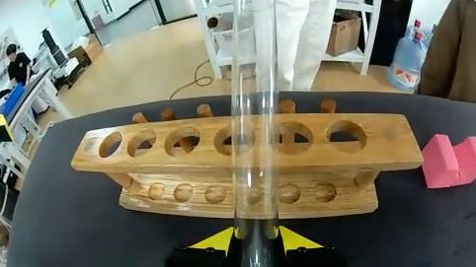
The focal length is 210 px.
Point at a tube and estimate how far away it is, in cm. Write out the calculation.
Position in the image: (254, 72)
Opposite edges: (233, 168), (274, 168)
Span in pixels = 274 − 233 = 41 px
Physical span ≈ 1.8 cm
Distance from the camera = focal length × physical span / span in pixels = 210 × 1.8 / 41 = 9.2 cm
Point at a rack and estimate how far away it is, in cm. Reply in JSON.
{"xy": [219, 59], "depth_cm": 139.3}
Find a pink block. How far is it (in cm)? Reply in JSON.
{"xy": [440, 169], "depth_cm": 14.3}
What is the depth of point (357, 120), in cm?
10.6
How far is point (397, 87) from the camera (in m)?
1.317
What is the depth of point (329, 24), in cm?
74.7
